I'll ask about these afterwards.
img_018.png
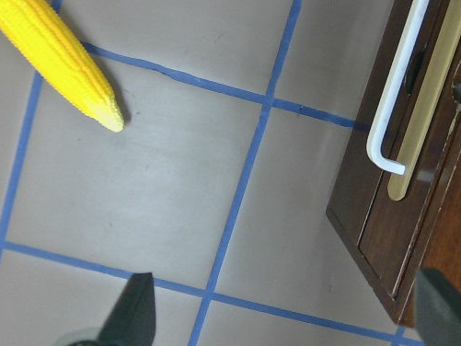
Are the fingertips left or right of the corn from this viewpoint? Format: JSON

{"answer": "right"}

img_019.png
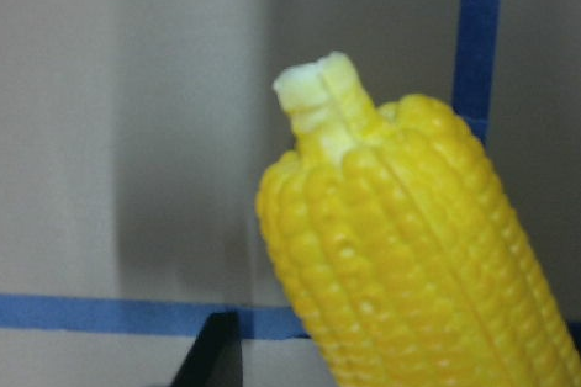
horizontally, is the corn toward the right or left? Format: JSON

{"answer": "right"}

